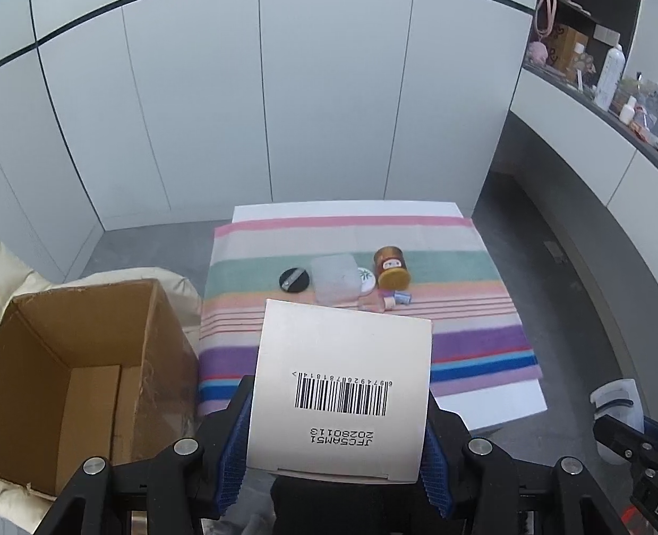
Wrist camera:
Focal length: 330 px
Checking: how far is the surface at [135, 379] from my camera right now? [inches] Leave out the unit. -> 19.0
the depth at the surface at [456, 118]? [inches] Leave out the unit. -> 42.6
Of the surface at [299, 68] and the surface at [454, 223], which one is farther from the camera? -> surface at [299, 68]
